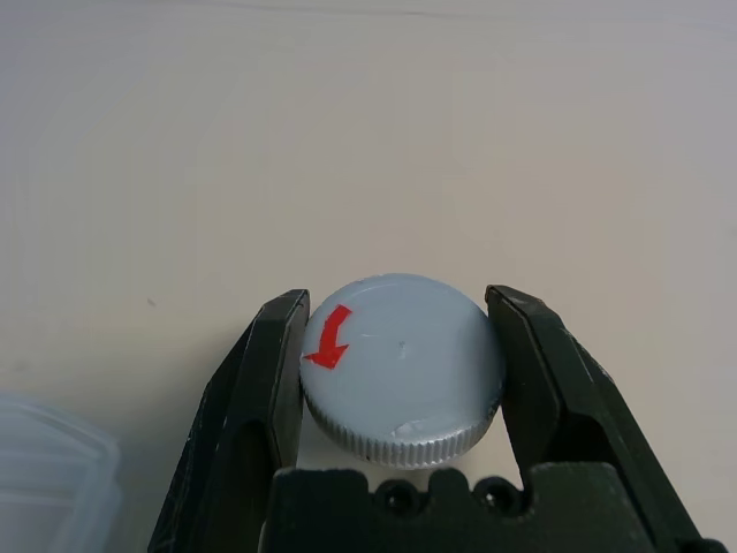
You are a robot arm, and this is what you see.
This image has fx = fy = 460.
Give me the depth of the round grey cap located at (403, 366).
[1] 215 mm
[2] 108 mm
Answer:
2
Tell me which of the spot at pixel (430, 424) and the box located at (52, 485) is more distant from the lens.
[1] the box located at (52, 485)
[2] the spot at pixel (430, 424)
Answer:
1
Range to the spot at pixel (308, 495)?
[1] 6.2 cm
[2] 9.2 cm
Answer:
1
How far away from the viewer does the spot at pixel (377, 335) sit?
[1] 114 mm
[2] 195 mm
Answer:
1
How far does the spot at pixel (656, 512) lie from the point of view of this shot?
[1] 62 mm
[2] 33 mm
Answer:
1
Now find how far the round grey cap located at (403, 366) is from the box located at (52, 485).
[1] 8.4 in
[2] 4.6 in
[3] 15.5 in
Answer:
2
